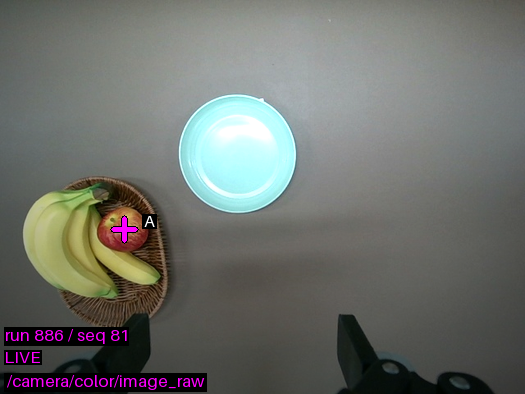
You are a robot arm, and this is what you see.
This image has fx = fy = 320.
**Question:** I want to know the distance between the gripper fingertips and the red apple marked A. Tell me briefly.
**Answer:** Measured from the fingertips, the red apple marked A is 41.8 cm away.

